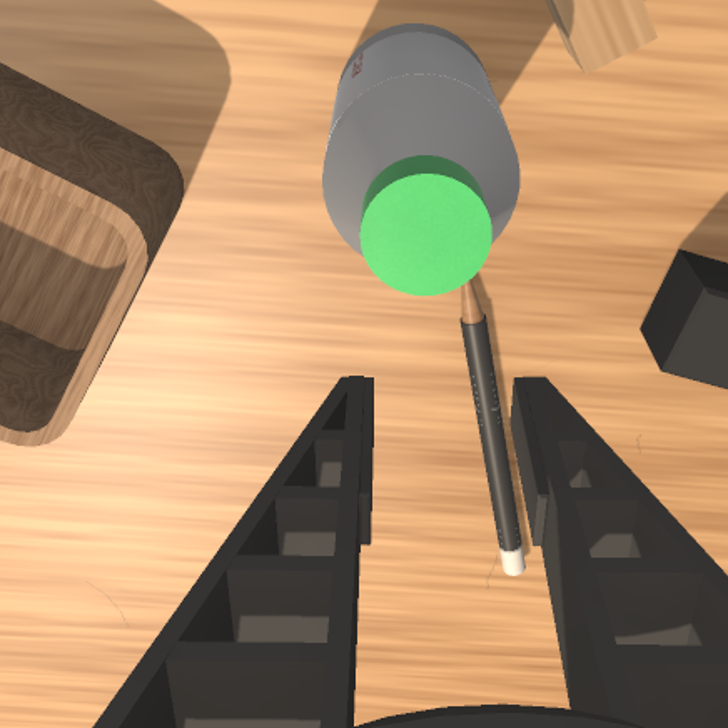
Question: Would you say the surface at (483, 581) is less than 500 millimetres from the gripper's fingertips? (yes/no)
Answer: Yes

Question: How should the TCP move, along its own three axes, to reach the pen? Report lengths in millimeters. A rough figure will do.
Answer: Right: 30 millimetres / down: 118 millimetres / forward: 153 millimetres

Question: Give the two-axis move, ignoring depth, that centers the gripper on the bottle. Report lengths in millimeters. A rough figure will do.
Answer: Left: 3 millimetres / up: 25 millimetres

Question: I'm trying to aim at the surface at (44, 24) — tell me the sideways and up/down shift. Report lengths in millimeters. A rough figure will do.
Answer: Left: 122 millimetres / up: 33 millimetres

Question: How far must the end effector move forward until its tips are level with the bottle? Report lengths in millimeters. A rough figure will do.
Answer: Roughly 61 millimetres

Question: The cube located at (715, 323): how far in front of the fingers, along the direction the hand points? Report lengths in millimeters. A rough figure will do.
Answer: Roughly 130 millimetres

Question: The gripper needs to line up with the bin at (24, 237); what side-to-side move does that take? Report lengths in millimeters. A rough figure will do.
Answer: Left: 140 millimetres

